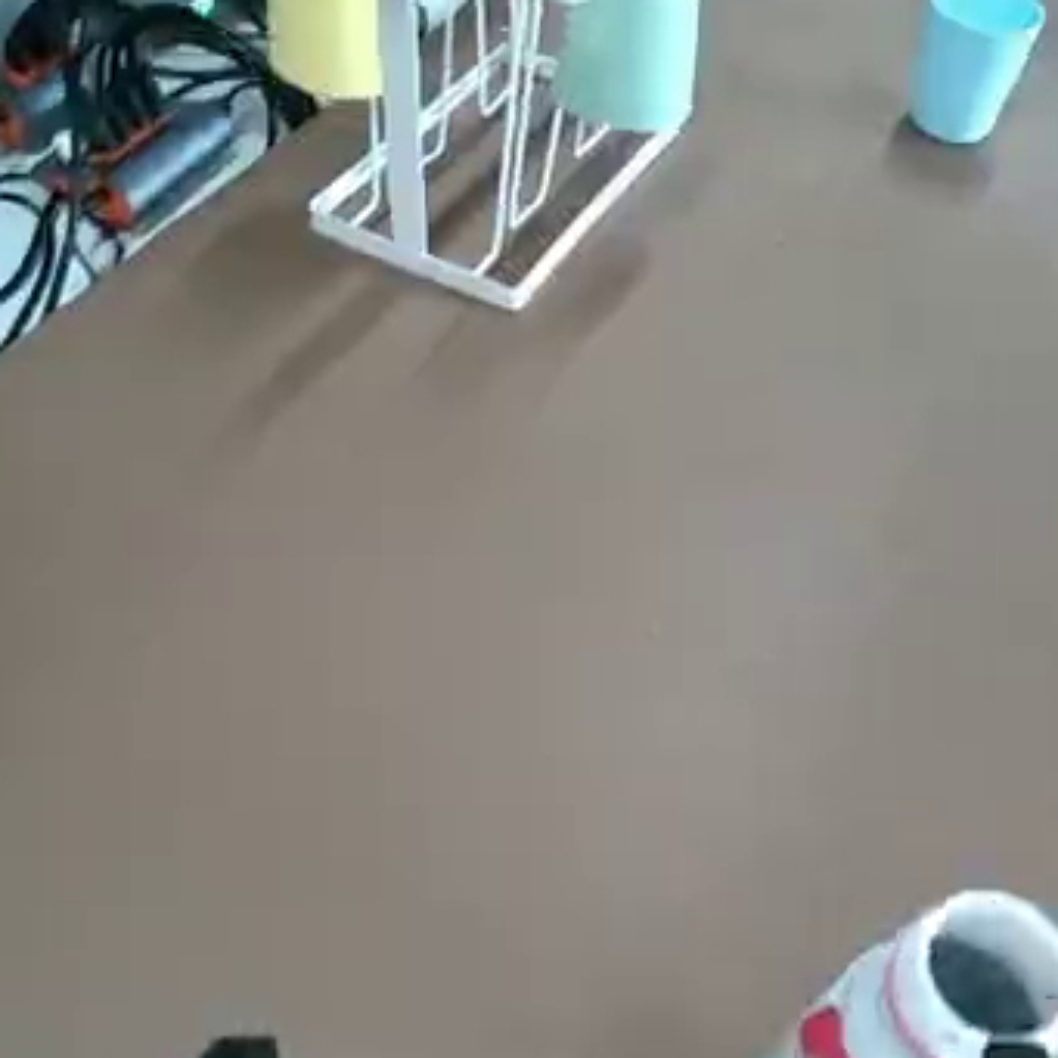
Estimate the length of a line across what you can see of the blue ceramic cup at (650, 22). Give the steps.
Actual size ≈ 6.2 cm
Edges: (575, 8), (697, 32)
Size in pixels = sqrt((697 - 575)^2 + (32 - 8)^2) = 124 px
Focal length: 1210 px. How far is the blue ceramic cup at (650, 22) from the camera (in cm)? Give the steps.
Distance from the camera = focal length * actual size / size in pixels = 1210 * 6.2 / 124 = 60.5 cm
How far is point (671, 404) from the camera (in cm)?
62.7
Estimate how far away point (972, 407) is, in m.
0.660
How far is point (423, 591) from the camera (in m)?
0.534
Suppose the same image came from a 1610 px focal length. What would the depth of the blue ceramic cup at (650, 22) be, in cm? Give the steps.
Distance from the camera = focal length * actual size / size in pixels = 1610 * 6.2 / 124 = 80.5 cm
